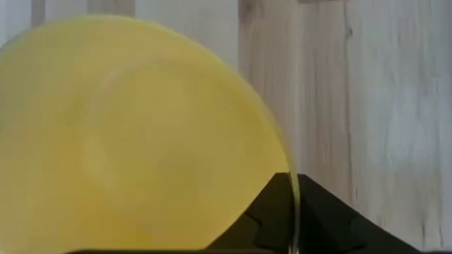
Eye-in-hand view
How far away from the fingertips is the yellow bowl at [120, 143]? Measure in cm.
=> 8.3
